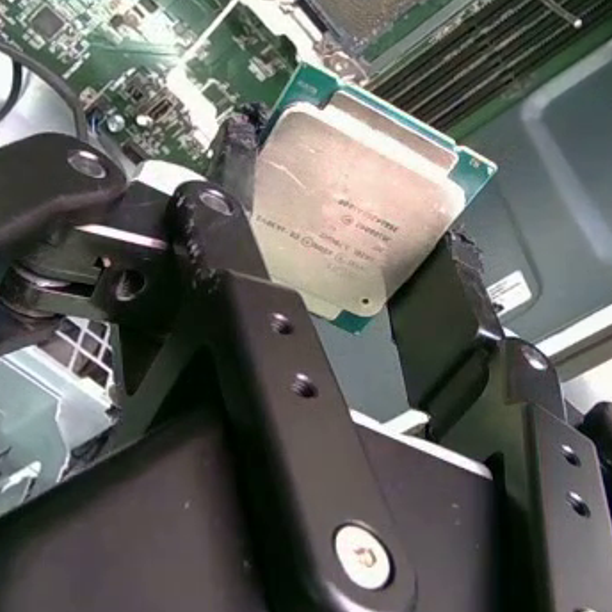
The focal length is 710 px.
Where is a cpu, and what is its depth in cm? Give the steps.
Pixel: (351, 193)
Opposite edges: (256, 151), (430, 253)
Span in pixels = sqrt((430 - 256)**2 + (253 - 151)**2) = 202 px
Actual span ~ 4.2 cm
Depth = focal length * actual span / span in pixels = 710 * 4.2 / 202 = 14.8 cm
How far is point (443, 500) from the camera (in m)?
0.083
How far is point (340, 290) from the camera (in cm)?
15.4
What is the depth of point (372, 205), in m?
0.142
